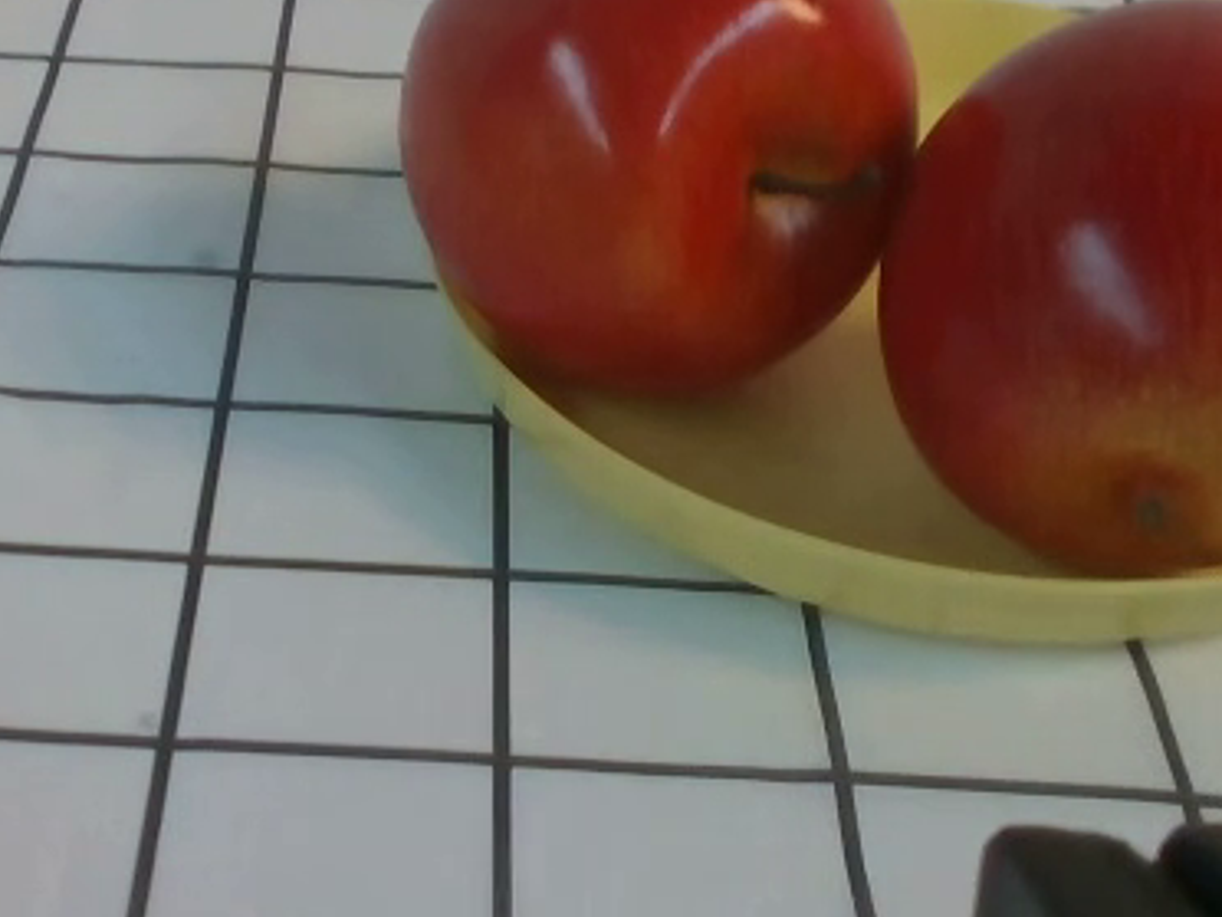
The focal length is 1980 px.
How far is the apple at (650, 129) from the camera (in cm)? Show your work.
True span ≈ 8.0 cm
Edge pixels: (402, 129), (914, 129)
Span in pixels = 914 - 402 = 512 px
Distance = focal length * true span / span in pixels = 1980 * 8.0 / 512 = 30.9 cm
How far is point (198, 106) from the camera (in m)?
0.429
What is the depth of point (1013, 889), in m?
0.103
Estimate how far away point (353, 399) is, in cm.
35.2
